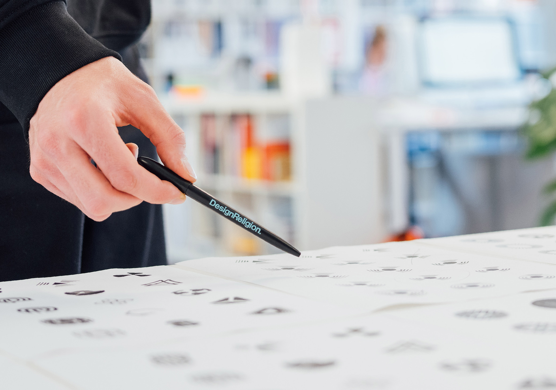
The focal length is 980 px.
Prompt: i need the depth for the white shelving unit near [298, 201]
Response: 4.45 metres

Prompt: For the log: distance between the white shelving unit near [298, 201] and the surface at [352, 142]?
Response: 0.37 metres

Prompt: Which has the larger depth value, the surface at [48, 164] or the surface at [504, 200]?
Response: the surface at [504, 200]

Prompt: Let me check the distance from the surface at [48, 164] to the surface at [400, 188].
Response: 3.52 metres

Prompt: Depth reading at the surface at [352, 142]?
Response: 4.35 metres

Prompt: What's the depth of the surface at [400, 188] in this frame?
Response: 4.57 metres

